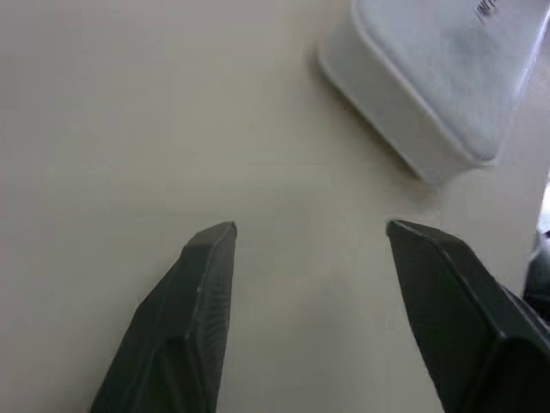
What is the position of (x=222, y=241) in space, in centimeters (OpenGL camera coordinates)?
(-1.2, -0.8, -8.1)

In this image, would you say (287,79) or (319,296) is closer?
(319,296)

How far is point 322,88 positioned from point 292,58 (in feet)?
0.059

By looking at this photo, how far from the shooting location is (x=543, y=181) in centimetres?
21.2

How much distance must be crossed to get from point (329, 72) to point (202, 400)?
5.13 inches

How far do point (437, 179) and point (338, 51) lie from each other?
2.77 inches

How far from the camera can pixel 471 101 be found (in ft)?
0.449

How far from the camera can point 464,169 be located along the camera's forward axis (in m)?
0.139

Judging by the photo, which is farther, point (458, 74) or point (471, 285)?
point (458, 74)

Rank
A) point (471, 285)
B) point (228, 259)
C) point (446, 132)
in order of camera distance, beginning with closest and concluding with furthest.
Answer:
point (471, 285), point (228, 259), point (446, 132)

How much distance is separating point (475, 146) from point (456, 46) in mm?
45

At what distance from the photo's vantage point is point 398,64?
0.416ft

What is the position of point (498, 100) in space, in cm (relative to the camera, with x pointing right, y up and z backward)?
(9.7, 4.6, -14.5)

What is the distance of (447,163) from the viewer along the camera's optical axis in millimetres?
141

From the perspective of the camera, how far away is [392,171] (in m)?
0.155

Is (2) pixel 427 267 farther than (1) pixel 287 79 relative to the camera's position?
No

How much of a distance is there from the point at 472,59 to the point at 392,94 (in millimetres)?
44

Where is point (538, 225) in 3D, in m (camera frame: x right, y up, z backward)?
(0.156, -0.011, -0.198)

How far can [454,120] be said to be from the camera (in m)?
0.131

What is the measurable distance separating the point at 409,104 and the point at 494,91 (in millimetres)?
46

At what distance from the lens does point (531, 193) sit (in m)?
0.204

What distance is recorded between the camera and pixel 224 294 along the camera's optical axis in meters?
0.078

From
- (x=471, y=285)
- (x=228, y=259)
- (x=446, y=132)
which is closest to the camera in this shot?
(x=471, y=285)
